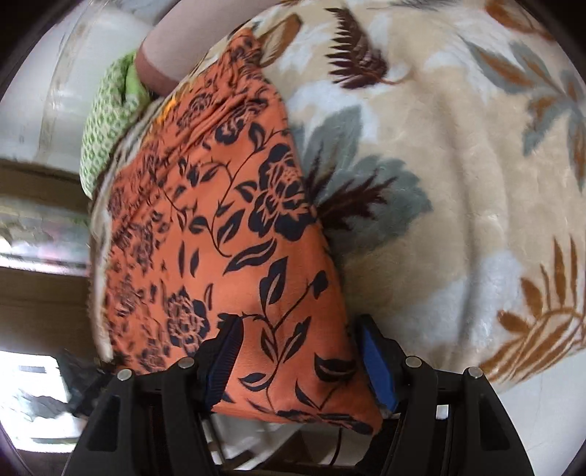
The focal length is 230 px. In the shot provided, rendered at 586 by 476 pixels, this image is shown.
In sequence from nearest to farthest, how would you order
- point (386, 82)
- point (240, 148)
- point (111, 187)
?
point (386, 82)
point (240, 148)
point (111, 187)

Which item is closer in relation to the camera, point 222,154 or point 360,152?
point 360,152

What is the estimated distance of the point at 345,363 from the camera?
105 millimetres

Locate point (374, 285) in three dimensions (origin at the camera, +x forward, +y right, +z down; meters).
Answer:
(0.116, 0.042, 0.015)

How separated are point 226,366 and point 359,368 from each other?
0.07 m

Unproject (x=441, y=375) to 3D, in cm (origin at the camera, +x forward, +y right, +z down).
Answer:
(6.6, 5.7, 4.6)

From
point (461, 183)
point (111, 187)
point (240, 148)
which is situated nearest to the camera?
point (461, 183)

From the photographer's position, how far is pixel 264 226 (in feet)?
0.48

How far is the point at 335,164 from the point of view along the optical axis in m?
0.13

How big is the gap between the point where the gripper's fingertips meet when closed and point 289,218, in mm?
61

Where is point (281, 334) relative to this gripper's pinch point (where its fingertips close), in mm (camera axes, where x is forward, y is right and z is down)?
(3, -10, 10)

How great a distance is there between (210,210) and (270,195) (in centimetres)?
6.3

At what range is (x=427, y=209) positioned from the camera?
103 millimetres

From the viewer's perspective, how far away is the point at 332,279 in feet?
0.39

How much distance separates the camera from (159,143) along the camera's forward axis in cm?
29.0

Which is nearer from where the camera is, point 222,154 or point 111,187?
point 222,154

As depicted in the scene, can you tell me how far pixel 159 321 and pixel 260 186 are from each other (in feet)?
0.64

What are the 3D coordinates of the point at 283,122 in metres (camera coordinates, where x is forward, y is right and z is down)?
(0.154, -0.010, -0.106)

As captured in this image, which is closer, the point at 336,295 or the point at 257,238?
the point at 336,295

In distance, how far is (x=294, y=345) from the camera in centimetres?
12.6

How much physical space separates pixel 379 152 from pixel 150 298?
28.5cm

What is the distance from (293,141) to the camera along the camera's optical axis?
0.15 metres

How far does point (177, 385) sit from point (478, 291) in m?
0.13

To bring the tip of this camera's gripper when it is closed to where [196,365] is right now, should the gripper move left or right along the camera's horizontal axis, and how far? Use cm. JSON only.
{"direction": "left", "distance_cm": 3.9}

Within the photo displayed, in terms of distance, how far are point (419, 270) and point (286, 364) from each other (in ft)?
0.31

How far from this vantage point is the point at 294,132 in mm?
156

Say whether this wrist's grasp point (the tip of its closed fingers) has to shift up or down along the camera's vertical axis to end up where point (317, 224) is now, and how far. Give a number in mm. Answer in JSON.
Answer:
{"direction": "up", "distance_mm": 56}
